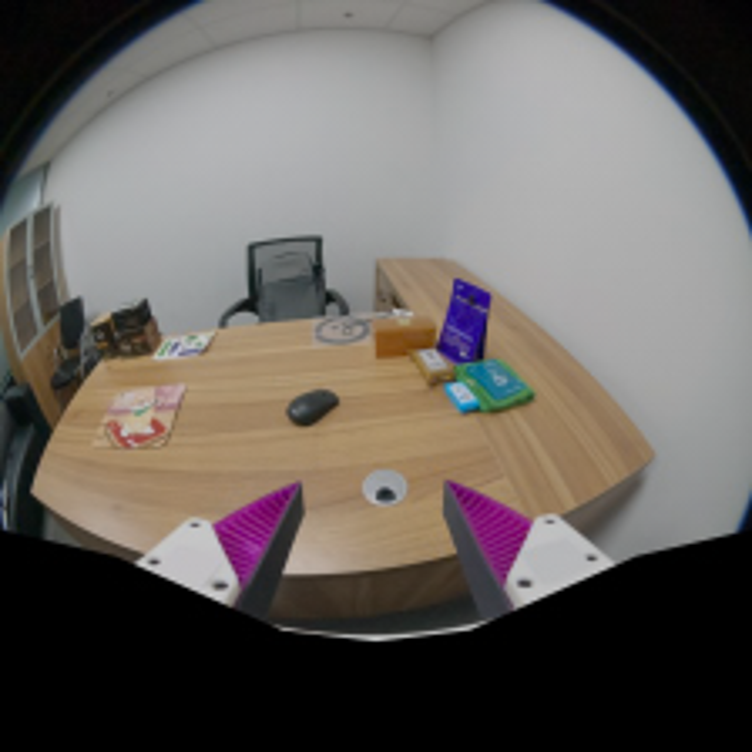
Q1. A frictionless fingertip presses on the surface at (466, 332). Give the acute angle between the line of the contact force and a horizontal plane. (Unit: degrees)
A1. about 11 deg

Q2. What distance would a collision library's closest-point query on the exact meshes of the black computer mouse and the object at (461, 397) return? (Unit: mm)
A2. about 229mm

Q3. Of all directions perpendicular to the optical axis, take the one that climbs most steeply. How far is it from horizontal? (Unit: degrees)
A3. about 53 deg

